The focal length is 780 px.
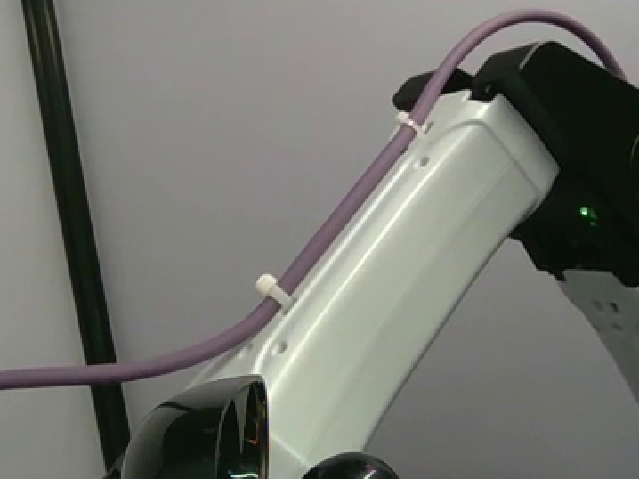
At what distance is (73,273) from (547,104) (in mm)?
826

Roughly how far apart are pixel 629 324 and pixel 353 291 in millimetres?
165

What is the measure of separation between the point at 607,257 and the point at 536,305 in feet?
1.55

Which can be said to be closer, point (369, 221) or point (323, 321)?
point (323, 321)

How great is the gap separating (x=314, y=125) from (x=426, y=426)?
0.36 meters

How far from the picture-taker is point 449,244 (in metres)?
0.30

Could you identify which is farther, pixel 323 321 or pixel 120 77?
pixel 120 77

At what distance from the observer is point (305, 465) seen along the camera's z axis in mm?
266

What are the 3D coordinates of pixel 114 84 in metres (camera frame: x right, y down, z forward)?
(-0.258, -0.197, 0.977)

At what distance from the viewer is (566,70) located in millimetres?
309

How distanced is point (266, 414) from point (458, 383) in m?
0.64

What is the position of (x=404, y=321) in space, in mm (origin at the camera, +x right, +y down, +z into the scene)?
(32, 30, 293)

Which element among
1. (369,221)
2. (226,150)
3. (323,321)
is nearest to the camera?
(323,321)

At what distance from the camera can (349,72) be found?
85.0cm

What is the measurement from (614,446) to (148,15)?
72.2 cm

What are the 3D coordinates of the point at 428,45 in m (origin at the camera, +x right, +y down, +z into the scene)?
(0.116, -0.207, 0.811)

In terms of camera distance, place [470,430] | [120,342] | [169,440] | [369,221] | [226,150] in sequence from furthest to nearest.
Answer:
[120,342] > [226,150] > [470,430] > [369,221] > [169,440]

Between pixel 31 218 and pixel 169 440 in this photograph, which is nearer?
pixel 169 440

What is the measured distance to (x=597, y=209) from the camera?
12.98 inches

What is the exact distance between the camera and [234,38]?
2.952ft

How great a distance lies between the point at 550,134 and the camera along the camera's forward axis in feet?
1.01

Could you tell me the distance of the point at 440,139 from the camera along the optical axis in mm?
309

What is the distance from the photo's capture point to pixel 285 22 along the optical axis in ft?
2.86
